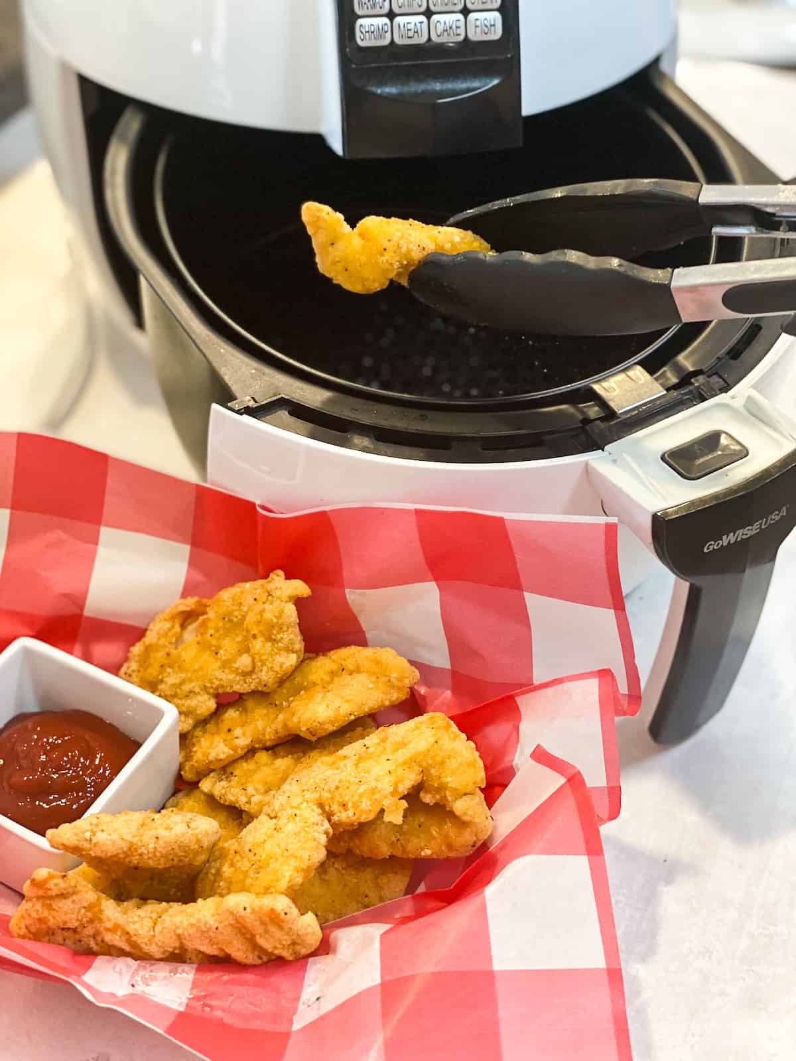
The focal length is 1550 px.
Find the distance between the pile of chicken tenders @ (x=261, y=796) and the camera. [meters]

0.573 m

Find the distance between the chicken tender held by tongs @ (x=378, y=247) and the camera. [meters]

0.577 m

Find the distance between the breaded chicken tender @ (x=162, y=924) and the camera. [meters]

0.517 m

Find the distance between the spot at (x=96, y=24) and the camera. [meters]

0.635 m

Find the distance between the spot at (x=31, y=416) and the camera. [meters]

0.759 m

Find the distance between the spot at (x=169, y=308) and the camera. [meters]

0.595 m

